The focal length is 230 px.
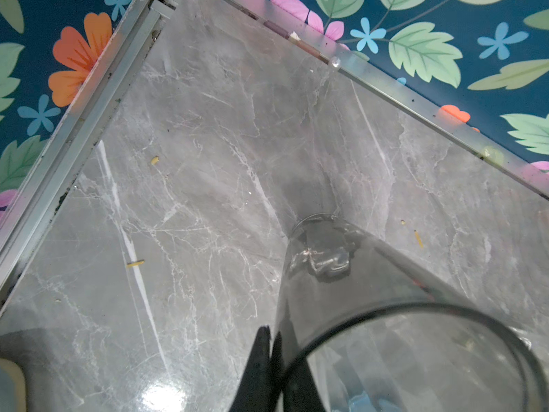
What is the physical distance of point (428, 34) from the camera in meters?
0.20

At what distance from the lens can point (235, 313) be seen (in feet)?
0.66

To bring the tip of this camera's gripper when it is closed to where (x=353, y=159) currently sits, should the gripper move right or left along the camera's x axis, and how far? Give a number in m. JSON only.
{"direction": "right", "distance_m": 0.076}

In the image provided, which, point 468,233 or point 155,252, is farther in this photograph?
point 468,233

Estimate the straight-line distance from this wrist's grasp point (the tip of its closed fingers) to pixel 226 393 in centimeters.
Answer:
14.9

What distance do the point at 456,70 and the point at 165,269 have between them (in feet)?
1.03

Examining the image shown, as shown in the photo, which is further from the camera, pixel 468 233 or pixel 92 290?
pixel 468 233

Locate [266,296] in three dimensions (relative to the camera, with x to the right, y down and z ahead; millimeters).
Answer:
(-7, 75, 205)

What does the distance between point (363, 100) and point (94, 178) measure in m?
0.25

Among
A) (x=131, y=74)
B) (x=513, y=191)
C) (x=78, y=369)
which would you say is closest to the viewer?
(x=78, y=369)

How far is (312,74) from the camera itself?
22.4 centimetres

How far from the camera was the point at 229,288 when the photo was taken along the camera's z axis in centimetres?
20.3

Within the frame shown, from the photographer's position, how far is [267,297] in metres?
0.20

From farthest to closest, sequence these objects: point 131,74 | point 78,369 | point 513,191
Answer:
point 513,191
point 131,74
point 78,369

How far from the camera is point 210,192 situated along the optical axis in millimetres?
207

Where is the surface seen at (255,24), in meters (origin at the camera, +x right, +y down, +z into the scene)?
(-0.018, -0.162, 0.222)

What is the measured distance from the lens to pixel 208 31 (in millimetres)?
217

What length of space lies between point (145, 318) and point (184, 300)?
0.112 feet

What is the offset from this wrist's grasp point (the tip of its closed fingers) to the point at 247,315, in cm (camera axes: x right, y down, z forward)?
(-2.5, 3.8, 10.9)

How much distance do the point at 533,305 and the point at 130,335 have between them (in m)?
0.39

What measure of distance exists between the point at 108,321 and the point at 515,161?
1.439 feet

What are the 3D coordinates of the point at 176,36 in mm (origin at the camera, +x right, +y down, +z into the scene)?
(-89, -144, 214)

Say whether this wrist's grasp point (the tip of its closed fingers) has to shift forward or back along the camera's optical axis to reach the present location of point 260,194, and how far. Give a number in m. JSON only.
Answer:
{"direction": "forward", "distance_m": 0.118}

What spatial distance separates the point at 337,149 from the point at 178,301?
0.632 ft

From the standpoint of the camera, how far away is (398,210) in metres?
0.22

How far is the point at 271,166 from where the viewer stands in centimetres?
21.4
